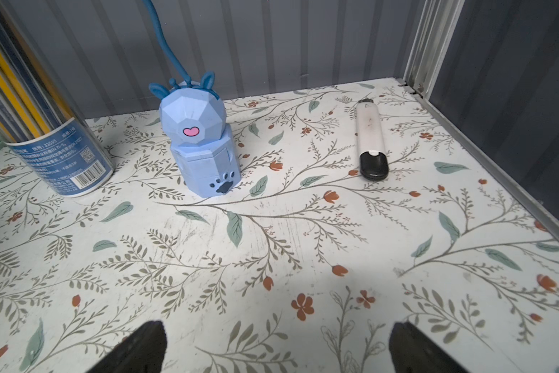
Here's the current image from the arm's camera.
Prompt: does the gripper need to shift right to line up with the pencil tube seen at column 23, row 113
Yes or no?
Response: No.

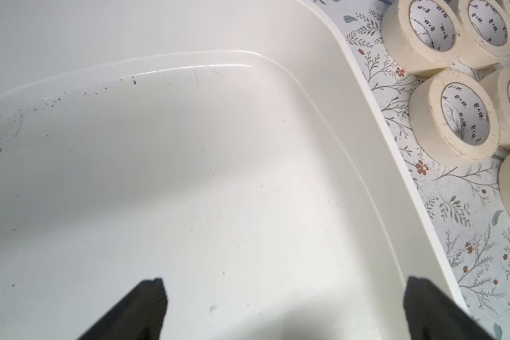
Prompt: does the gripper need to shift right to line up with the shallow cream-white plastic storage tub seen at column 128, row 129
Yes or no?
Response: No.

